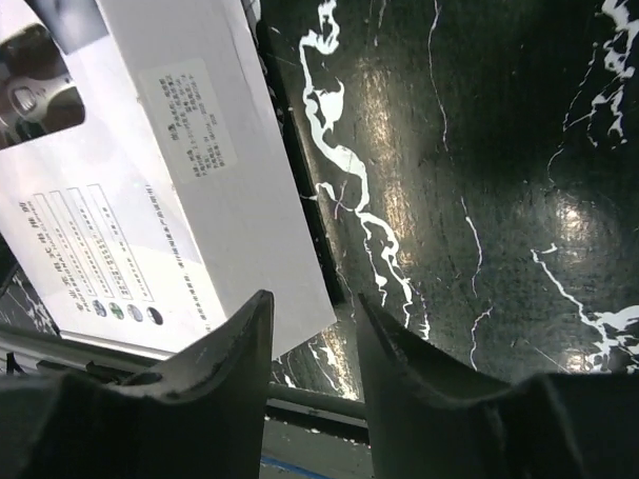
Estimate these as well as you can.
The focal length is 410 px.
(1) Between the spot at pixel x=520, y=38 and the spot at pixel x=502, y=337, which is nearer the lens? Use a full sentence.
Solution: Between the spot at pixel x=502, y=337 and the spot at pixel x=520, y=38, the one more in the foreground is the spot at pixel x=520, y=38.
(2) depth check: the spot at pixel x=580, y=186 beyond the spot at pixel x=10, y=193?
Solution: no
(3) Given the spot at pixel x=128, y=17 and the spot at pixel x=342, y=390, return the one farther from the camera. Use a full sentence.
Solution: Given the spot at pixel x=128, y=17 and the spot at pixel x=342, y=390, the farther one from the lens is the spot at pixel x=342, y=390.
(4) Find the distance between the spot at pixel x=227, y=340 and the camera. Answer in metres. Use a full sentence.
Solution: From where the picture was taken, the spot at pixel x=227, y=340 is about 0.095m away.
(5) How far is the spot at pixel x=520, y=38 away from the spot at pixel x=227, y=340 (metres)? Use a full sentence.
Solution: A straight line from the spot at pixel x=520, y=38 to the spot at pixel x=227, y=340 would be 0.147m long.
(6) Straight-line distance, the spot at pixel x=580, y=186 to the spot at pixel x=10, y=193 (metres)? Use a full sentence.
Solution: From the spot at pixel x=580, y=186 to the spot at pixel x=10, y=193 it is 0.323m.
